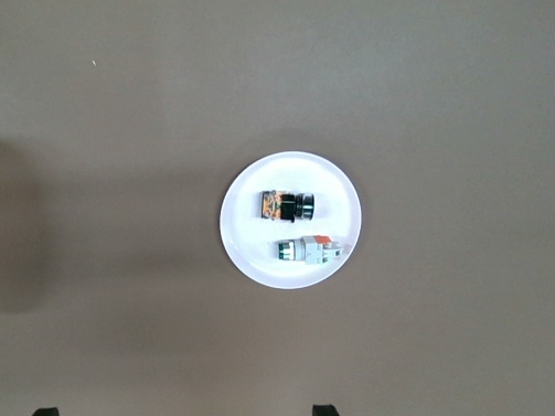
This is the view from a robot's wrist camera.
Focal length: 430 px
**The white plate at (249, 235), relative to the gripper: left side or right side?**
right

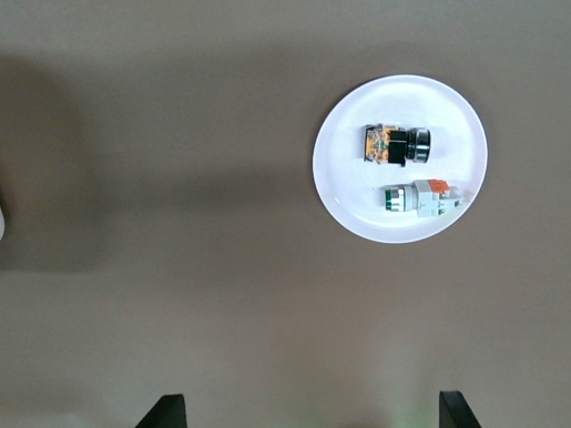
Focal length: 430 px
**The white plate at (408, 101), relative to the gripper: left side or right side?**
right

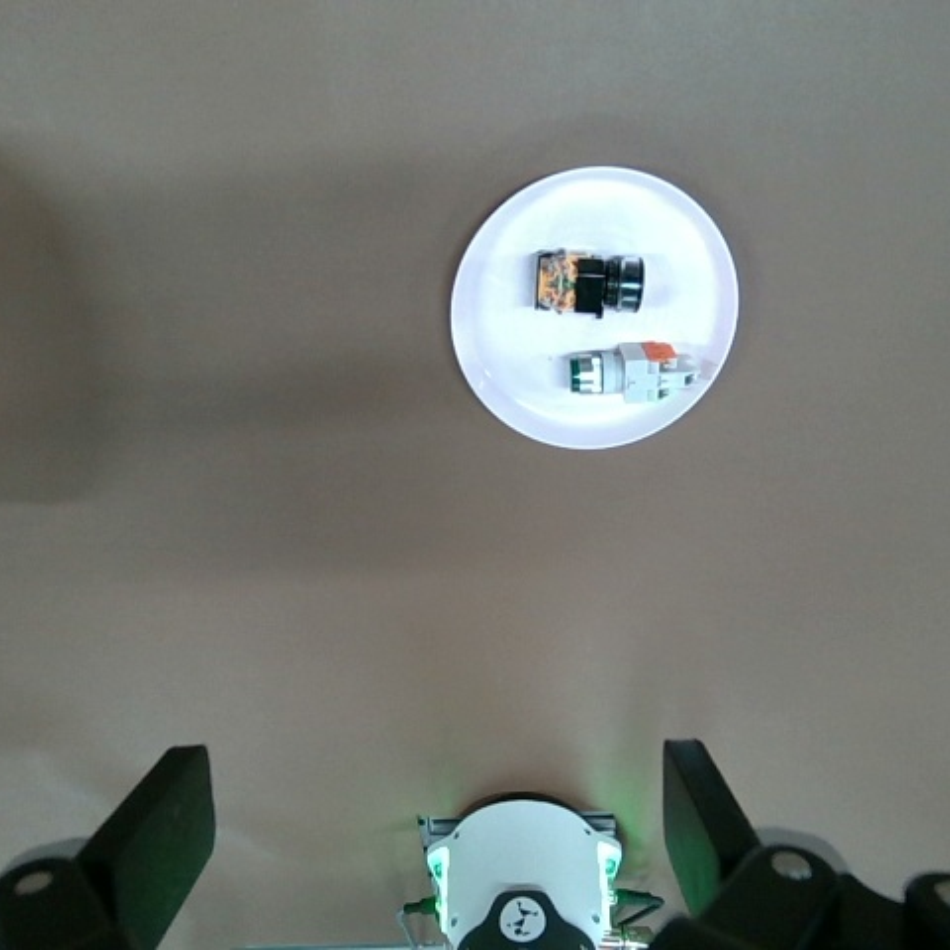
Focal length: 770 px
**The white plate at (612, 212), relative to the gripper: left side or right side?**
right

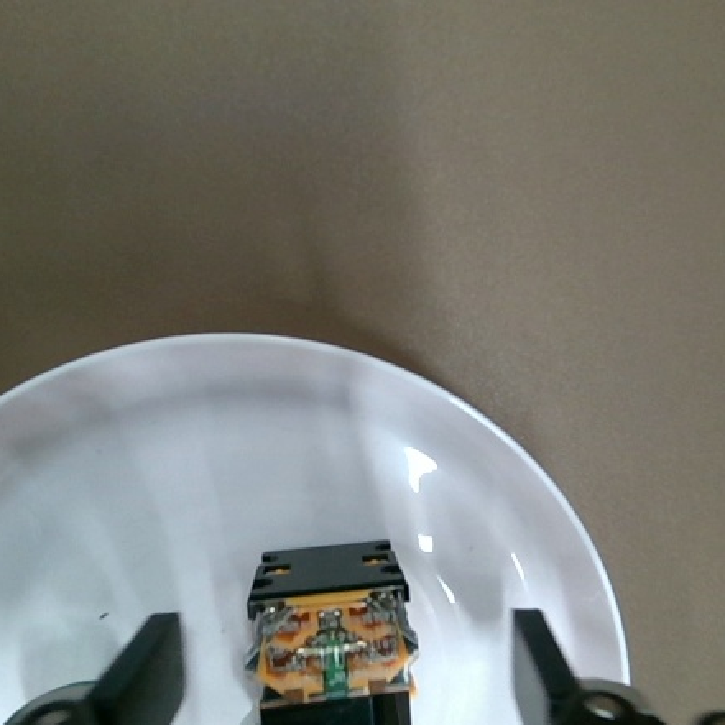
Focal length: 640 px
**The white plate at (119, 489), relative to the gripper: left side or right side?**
left

